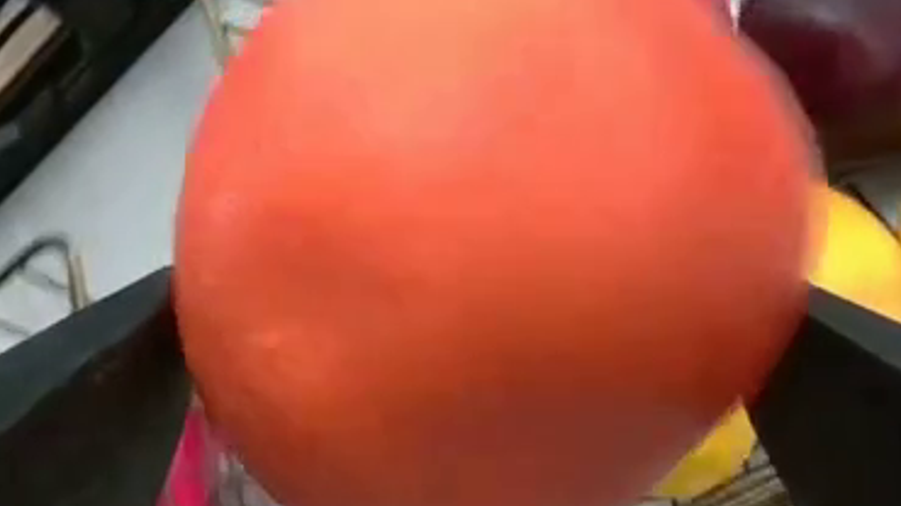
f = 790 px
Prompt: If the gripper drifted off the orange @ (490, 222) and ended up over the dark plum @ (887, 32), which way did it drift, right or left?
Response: right

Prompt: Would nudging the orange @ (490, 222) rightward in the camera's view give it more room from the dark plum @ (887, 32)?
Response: no

